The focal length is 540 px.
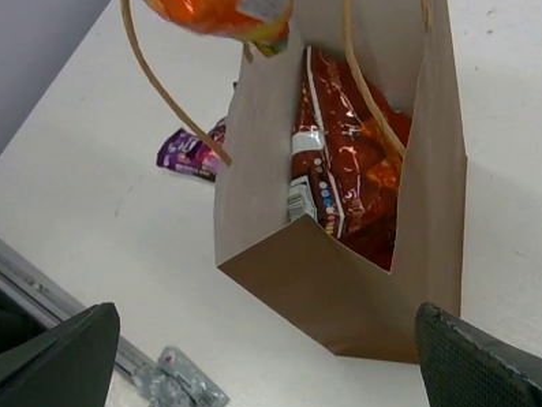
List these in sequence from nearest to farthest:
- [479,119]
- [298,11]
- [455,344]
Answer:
[455,344] < [298,11] < [479,119]

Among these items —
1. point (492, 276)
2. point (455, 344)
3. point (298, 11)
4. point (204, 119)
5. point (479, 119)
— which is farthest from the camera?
point (204, 119)

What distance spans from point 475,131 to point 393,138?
213mm

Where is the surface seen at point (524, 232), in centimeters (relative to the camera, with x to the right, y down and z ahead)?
(23.2, 2.7, 48.9)

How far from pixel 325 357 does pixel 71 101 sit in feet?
1.77

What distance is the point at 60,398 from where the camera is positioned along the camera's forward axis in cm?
10.6

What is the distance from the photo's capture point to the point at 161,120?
0.71 m

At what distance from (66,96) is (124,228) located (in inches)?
10.71

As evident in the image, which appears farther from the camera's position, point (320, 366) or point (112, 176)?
point (112, 176)

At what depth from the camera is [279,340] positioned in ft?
1.73

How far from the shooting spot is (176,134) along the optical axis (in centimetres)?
66.8

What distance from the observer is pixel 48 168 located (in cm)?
75.5

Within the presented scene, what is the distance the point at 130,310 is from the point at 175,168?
0.18m

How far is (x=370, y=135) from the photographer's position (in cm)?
38.0

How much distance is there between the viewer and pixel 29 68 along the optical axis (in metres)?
0.85

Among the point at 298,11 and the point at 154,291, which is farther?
the point at 154,291

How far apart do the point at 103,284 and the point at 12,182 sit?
0.830ft

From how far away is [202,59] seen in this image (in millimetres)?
728

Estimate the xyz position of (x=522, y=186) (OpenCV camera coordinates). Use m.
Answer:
(0.237, -0.016, 0.507)

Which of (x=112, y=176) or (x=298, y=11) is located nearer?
(x=298, y=11)

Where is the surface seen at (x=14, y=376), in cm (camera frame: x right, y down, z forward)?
(-4.4, 3.0, 9.0)

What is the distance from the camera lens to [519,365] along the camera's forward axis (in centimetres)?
9.4

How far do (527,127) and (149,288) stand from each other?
43.3 cm
